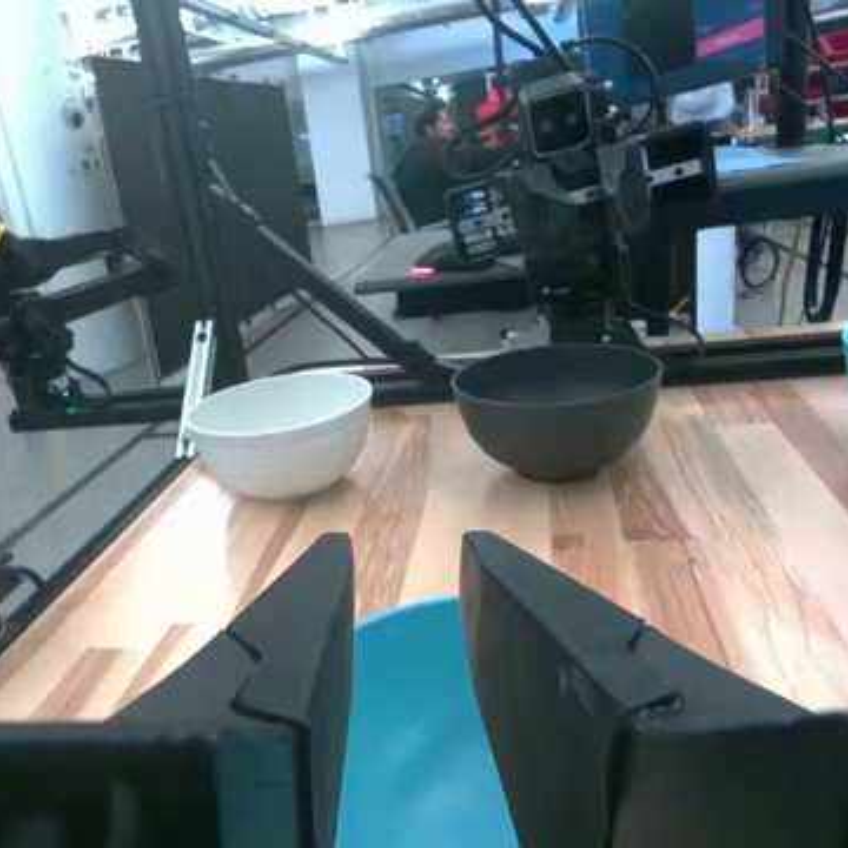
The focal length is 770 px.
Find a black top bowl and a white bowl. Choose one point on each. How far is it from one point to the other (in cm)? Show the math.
Black top bowl: pixel (561, 420), depth ≈ 50.3 cm
White bowl: pixel (269, 467), depth ≈ 55.9 cm
Difference in the image plane ≈ 19.9 cm
Depth difference = 55.9 − 50.3 = 5.6 cm
Straight-line distance = √(difference in the image plane² + depth difference²) = √(19.9² + 5.6²) = 20.7 cm
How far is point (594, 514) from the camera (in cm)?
50.8
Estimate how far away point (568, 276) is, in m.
0.704
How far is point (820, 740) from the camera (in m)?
0.038
